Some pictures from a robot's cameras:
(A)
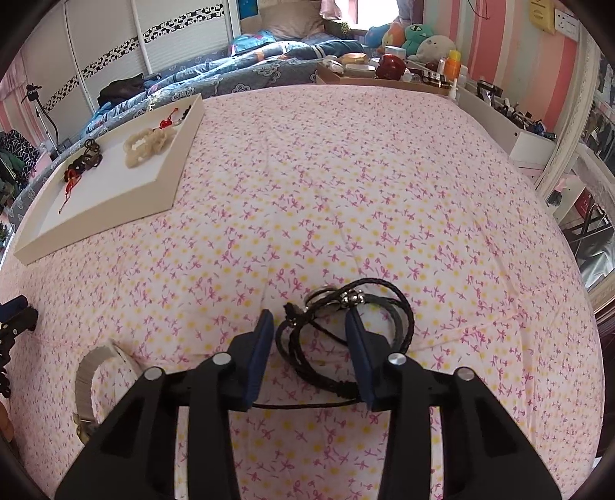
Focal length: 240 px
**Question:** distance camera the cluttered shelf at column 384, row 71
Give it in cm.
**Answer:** Approx. 40.9 centimetres.

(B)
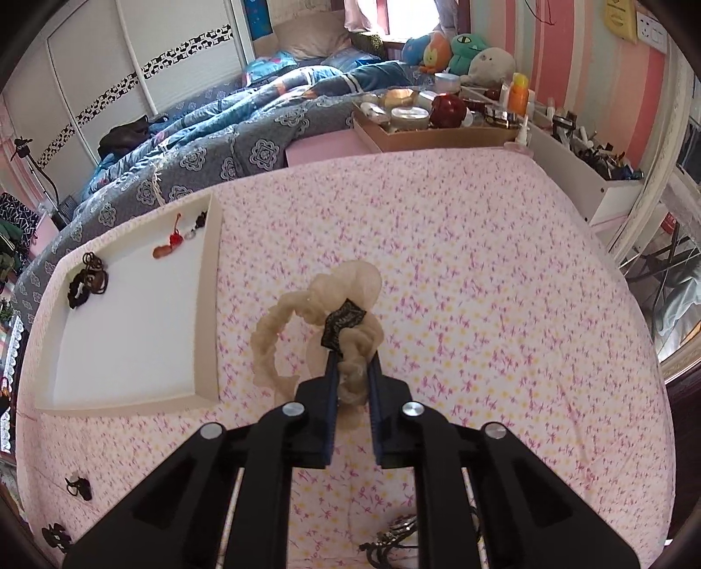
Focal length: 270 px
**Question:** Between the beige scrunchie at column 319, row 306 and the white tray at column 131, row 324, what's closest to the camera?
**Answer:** The beige scrunchie.

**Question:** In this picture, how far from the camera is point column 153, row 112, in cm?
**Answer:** Approx. 160.1 centimetres.

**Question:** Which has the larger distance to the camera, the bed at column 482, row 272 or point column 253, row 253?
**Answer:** Point column 253, row 253.

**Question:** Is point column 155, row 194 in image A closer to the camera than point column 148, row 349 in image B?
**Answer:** Yes.

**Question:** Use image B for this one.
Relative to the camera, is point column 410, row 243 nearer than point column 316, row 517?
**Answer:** No.

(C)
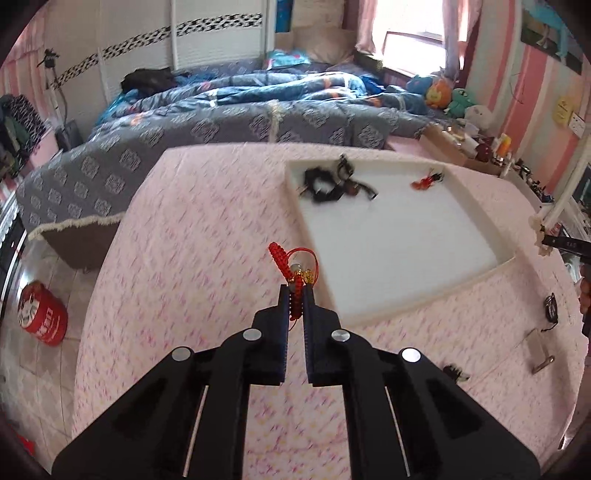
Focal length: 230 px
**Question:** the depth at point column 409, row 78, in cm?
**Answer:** Approx. 130.1 centimetres.

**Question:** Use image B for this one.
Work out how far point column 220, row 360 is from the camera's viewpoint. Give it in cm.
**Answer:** Approx. 19.9 centimetres.

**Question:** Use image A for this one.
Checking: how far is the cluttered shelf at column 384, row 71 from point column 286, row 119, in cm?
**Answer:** Approx. 35.5 centimetres.

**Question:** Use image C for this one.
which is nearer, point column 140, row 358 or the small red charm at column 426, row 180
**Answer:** Point column 140, row 358.

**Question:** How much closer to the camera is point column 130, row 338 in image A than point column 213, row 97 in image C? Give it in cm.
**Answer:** 96.8 centimetres.

